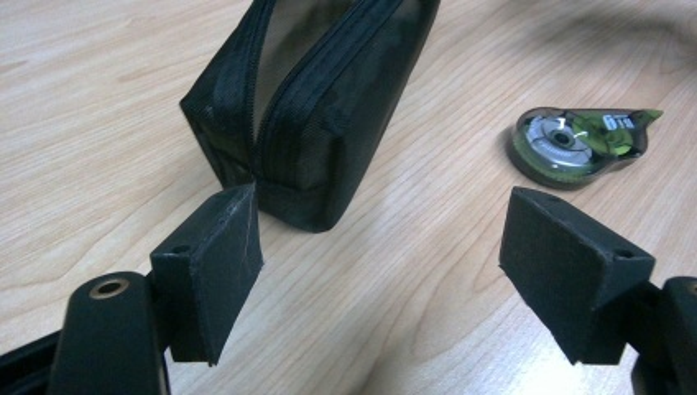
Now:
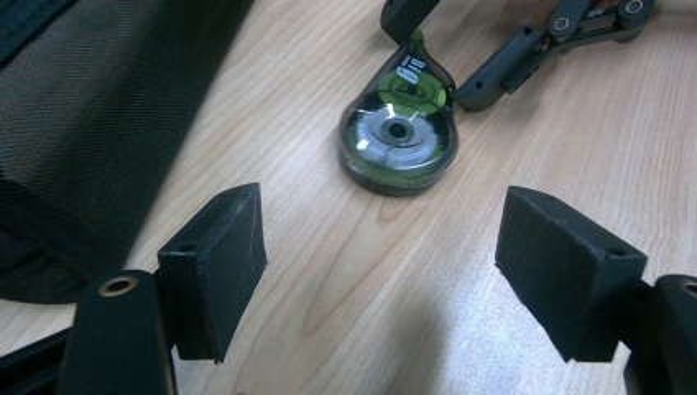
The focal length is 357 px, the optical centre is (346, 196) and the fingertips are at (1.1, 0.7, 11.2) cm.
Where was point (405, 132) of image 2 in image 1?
[567, 141]
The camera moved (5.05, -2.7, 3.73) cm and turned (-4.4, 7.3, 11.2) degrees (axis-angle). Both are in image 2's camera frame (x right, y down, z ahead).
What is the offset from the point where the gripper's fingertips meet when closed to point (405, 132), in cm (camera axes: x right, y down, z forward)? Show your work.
Match in image 1: (567, 141)
Lens distortion: small
Corrected for the turn = (567, 141) rotated by (4.4, -7.3, -11.2) degrees = (496, 81)
Parallax in x = 496 - 405 = 91 px
Pixels from centre = 496 - 346 = 150 px
Depth = (focal length * move right - pixels from centre * move ahead) / parallax = (357 * 5.05 - 150 * 3.73) / 91 = (1802.85 - 559.5) / 91 = 1243.35 / 91 = 13.7 cm
Right of the camera = (x - centre x) * depth / focal length = (405 - 346) * 13.7 / 357 = 2.3 cm
Down from the camera = (y - centre y) * depth / focal length = (132 - 196) * 13.7 / 357 = -2.5 cm
Offset = (right, down, depth) - fingertips = (2.3, -2.5, 13.7) - (1.1, 0.7, 11.2) = (1.2, -3.2, 2.5) cm
Would the fingertips close on that exact spot? no
